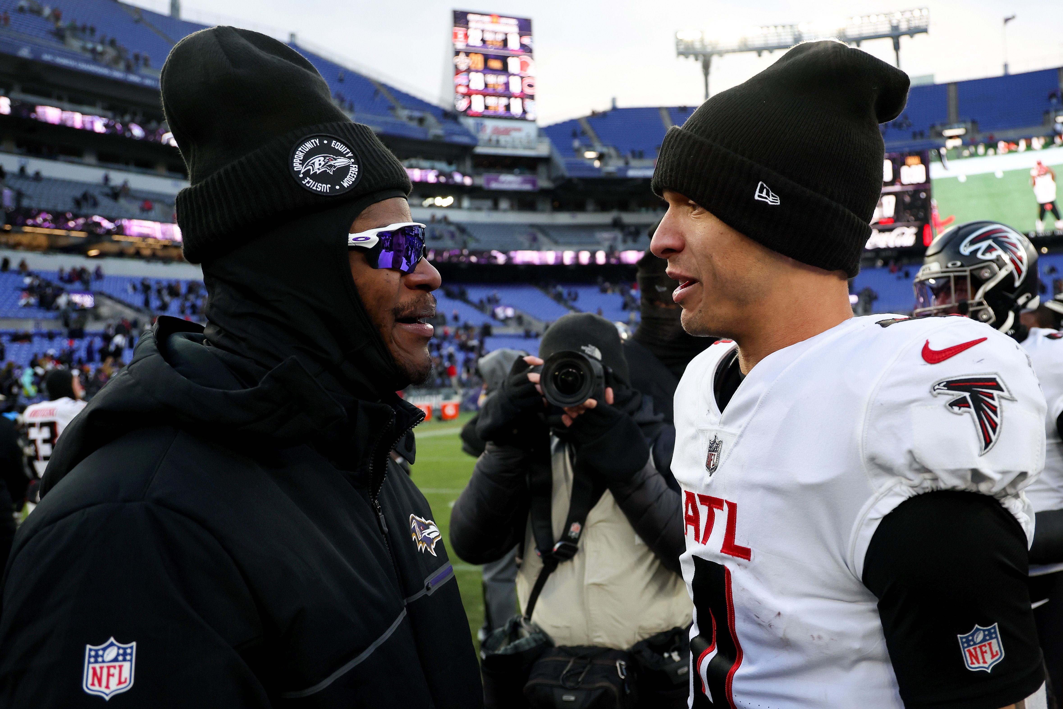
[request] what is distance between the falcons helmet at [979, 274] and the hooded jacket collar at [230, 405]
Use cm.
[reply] 165.8 centimetres
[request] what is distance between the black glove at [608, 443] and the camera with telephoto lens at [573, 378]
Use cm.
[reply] 13.1 centimetres
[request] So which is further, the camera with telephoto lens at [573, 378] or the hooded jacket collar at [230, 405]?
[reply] The camera with telephoto lens
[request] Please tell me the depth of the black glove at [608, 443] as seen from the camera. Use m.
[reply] 1.680 metres
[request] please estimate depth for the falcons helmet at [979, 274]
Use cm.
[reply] 203.7 centimetres
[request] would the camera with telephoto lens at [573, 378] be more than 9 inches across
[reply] No
